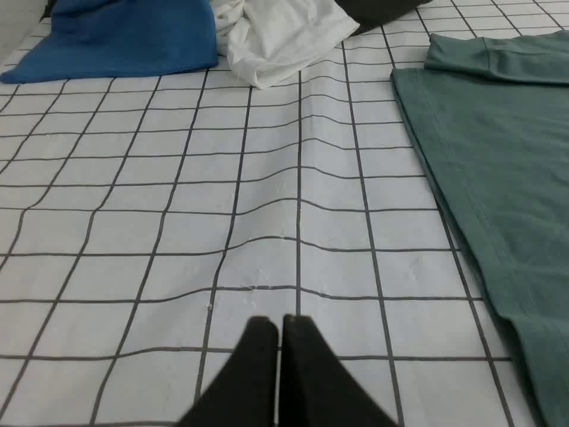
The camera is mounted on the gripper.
Input: From where this photo was taken, how far away is the spot at 220,207?
Output: 37.4 cm
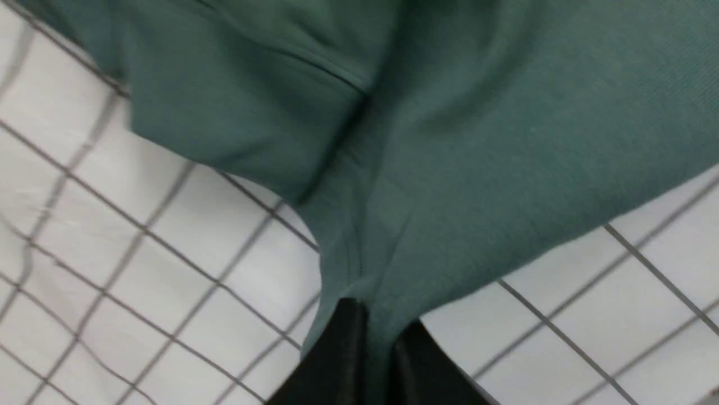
Input: From where this photo was taken, how far away is the spot at 301,194?
Output: 20.5 cm
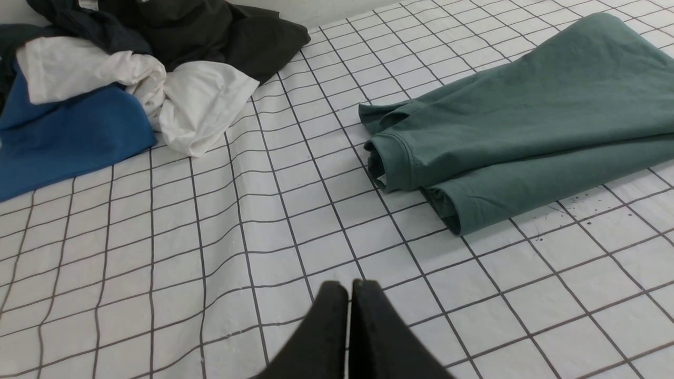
Input: From where this photo was taken, how far away is the spot at 85,109?
Output: 61.3 cm
